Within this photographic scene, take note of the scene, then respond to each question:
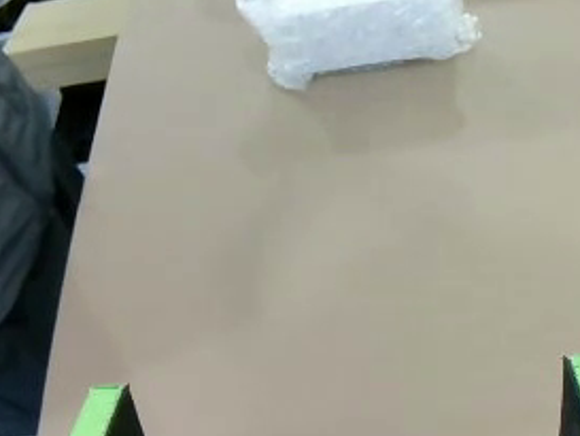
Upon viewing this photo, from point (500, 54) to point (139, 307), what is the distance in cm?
35.6

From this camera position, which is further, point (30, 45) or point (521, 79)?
point (30, 45)

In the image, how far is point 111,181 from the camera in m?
0.63

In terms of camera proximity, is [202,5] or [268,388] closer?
[268,388]

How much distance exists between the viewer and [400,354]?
0.52m

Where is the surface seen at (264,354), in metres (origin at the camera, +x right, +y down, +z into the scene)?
(-0.018, 0.095, 0.536)

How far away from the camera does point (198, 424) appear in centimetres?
52.0

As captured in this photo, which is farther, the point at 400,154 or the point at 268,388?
the point at 400,154

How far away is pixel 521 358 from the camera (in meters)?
0.50

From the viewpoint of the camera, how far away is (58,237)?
2.552ft

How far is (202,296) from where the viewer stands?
0.57 meters

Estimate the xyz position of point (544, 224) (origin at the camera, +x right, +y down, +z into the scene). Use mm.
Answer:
(184, 6, 540)

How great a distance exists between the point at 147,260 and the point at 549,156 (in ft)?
1.04

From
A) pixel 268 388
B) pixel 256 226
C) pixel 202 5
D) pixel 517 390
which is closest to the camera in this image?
pixel 517 390

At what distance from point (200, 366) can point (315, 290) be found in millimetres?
98

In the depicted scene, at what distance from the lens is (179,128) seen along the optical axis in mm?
646

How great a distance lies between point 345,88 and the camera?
2.074 feet

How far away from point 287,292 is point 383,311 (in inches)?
2.79

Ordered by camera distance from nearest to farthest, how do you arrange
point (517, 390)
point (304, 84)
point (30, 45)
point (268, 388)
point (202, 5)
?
point (517, 390) < point (268, 388) < point (304, 84) < point (202, 5) < point (30, 45)

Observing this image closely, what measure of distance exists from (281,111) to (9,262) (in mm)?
294

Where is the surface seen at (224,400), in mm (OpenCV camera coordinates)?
(-46, 126, 525)

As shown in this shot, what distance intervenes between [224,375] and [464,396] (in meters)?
0.17

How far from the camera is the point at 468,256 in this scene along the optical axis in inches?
21.25
